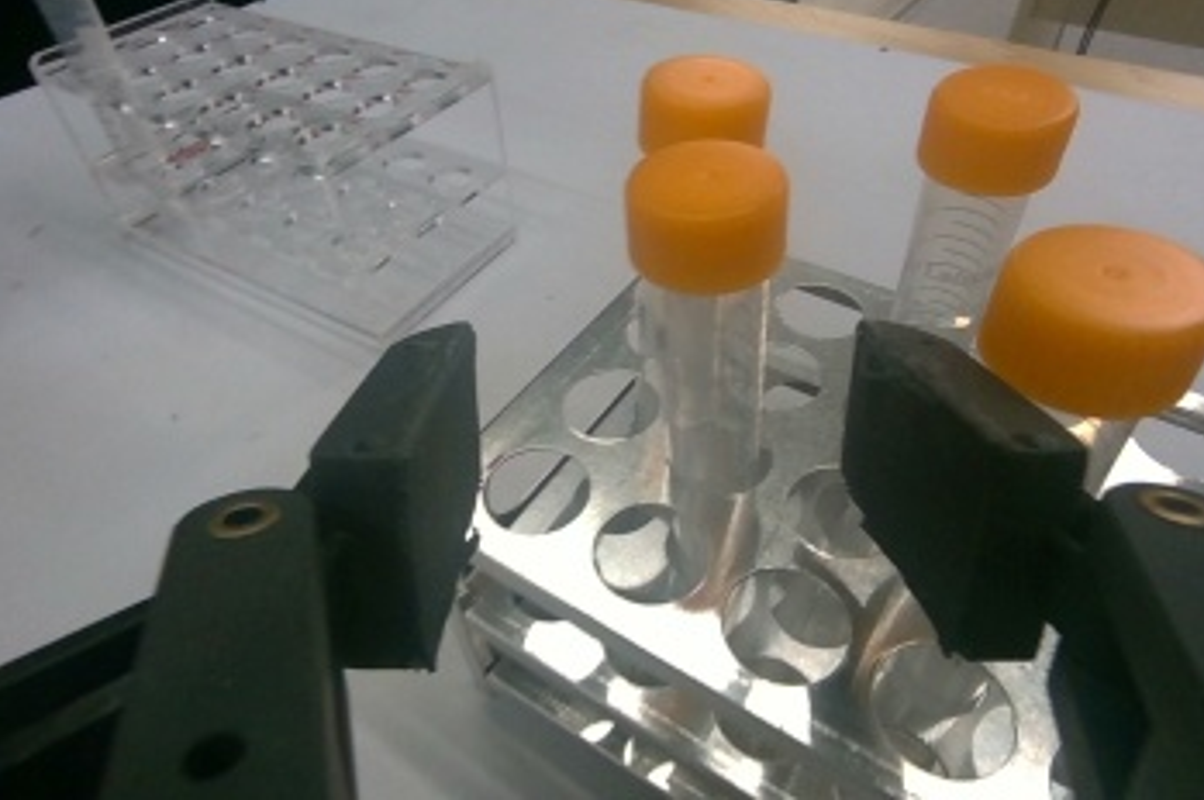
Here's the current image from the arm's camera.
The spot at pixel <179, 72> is 2.8 inches above the tabletop.
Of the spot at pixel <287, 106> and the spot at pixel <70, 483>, the spot at pixel <70, 483> is lower.
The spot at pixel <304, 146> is 2.7 inches above the tabletop.
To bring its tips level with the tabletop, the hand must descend 3.7 inches.
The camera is 7.1 inches above the tabletop.
